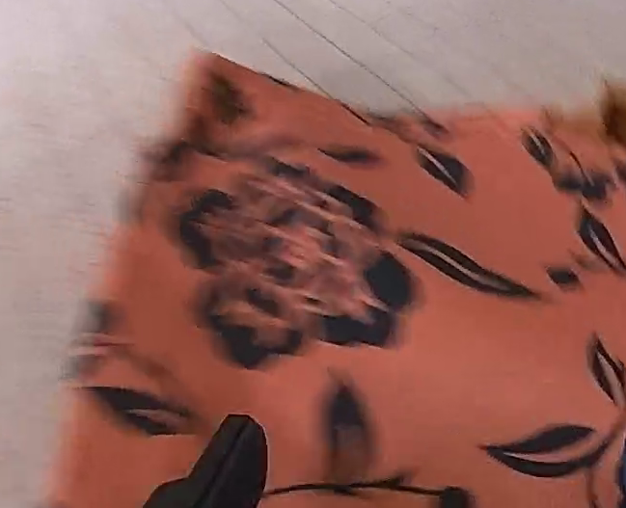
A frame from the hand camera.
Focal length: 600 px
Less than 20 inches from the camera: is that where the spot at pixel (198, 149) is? yes
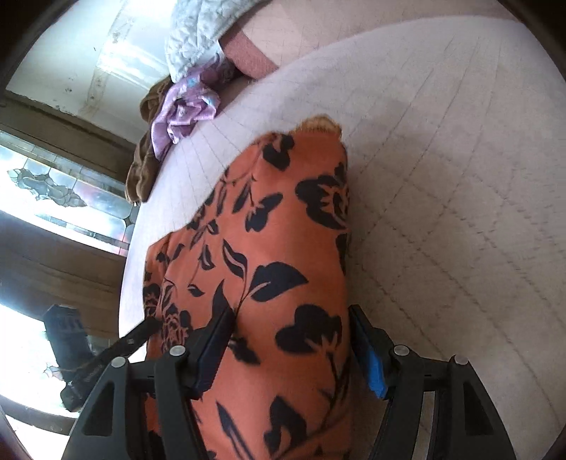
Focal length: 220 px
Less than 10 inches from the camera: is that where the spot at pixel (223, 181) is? yes
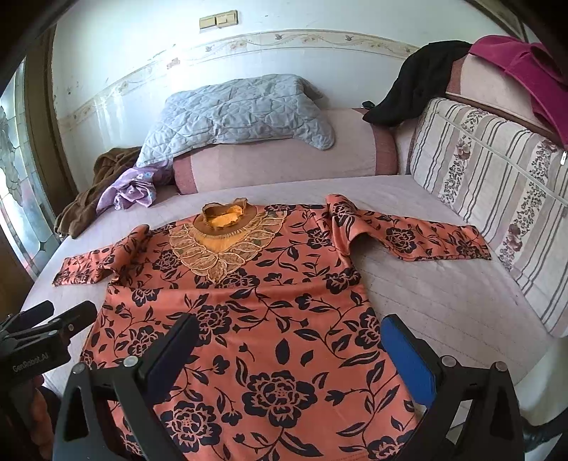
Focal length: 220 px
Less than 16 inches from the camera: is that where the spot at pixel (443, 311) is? yes
